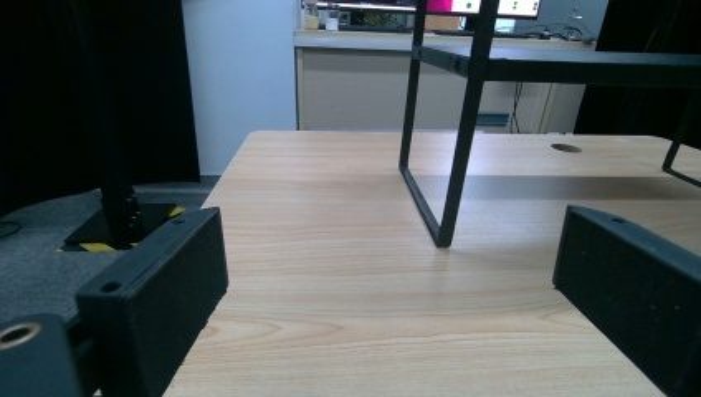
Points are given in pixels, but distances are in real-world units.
How far is the spot at (281, 22) from the spot at (157, 86)? Tell me briefly. Straight line: 57 centimetres.
Looking at this photo, what's the depth of the spot at (98, 162)? Answer in a sentence. That's 133 centimetres.
Not the pixel distance, the real one: how far is the spot at (98, 162) from the spot at (157, 28)? Tell me briefly. About 54 centimetres, straight-line.
I want to know how far the spot at (157, 86) is from the camera. Tell me briefly. 139 centimetres from the camera.
If I'm looking through this camera, how far away is the spot at (281, 22)? Answer in a sentence. It's roughly 150 centimetres from the lens.
Which is nearer to us in this shot, the spot at (52, 199) or the spot at (45, 275)? Answer in a sentence. The closer one is the spot at (45, 275).
